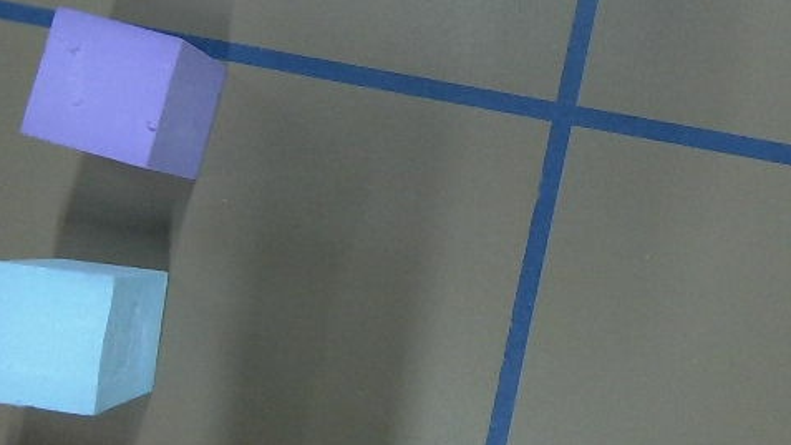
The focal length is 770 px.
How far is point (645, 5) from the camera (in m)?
0.393
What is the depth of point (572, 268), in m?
0.387
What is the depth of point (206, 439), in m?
0.393
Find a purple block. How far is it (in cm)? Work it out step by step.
Position in the image: (125, 92)
Opposite edges: (39, 69), (213, 117)
Size in the image = √((213 − 39)² + (117 − 69)²) = 180 px
True size ≈ 8.4 cm
Depth = focal length × true size ÷ size in the image = 770 × 8.4 ÷ 180 = 35.9 cm
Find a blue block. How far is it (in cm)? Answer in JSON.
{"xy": [68, 327], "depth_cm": 32.3}
